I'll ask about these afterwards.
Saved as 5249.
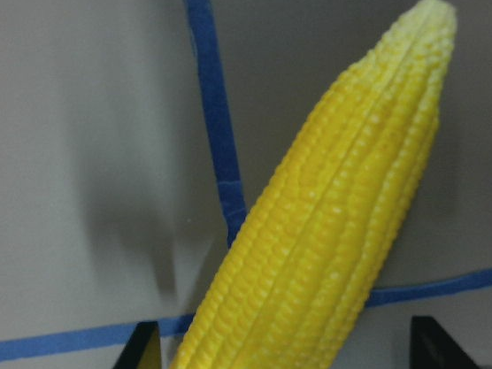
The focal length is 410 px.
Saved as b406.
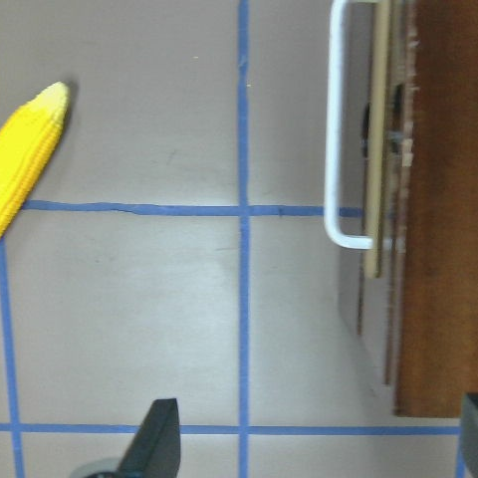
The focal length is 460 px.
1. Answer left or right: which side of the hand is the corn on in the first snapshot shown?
right
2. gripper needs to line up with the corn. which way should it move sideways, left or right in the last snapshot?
left
